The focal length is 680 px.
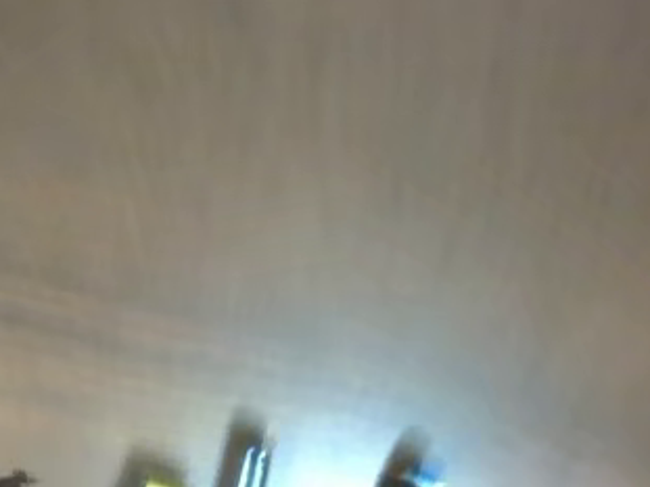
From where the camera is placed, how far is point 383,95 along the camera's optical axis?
278 mm

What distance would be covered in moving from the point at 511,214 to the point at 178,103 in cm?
14.4

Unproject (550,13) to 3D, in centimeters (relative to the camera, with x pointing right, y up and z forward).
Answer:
(8.9, 9.2, 29.4)

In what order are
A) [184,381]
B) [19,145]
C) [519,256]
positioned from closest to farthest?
[19,145]
[184,381]
[519,256]

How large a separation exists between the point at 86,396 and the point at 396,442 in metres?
0.13

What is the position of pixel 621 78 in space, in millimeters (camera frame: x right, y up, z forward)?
(120, 68, 305)

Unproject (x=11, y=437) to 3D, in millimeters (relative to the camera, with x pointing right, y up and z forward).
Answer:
(-124, -77, 251)

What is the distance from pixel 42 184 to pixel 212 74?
0.08 meters

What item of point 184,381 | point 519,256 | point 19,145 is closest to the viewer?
point 19,145

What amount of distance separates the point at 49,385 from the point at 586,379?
0.23 metres

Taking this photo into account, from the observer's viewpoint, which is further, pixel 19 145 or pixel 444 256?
pixel 444 256

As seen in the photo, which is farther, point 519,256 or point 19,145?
point 519,256

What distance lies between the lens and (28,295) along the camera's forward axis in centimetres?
24.8

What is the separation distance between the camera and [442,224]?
0.29 metres

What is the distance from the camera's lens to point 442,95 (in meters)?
0.28

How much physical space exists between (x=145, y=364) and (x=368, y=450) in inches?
4.00

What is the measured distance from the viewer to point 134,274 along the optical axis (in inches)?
10.17

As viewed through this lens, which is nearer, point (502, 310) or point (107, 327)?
point (107, 327)

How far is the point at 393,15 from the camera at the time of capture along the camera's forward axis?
0.908ft

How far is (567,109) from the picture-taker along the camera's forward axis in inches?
11.81

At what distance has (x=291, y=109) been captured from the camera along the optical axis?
0.27 metres

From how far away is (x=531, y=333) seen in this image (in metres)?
0.30

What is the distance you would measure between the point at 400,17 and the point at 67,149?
14.0 cm
